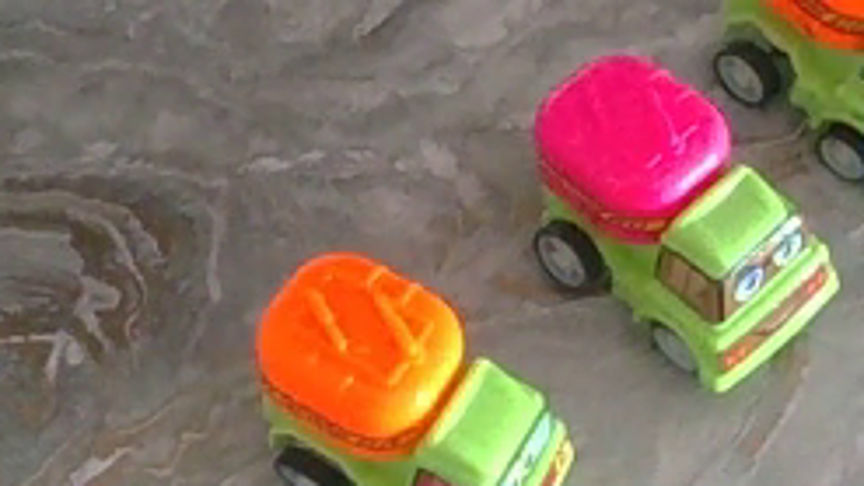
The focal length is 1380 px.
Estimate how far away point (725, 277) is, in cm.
21.0
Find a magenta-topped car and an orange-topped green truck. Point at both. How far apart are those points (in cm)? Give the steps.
Magenta-topped car: at (669, 225), depth: about 21.5 cm
Orange-topped green truck: at (848, 26), depth: about 23.0 cm
Difference across the image: about 4.8 cm
Depth difference = 23.0 - 21.5 = 1.5 cm
Total distance = sqrt(difference across the image^2 + depth difference^2) = sqrt(4.8^2 + 1.5^2) = 5.0 cm
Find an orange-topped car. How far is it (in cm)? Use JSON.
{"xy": [397, 421], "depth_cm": 19.9}
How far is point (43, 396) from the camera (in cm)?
24.4
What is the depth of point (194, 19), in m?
0.284
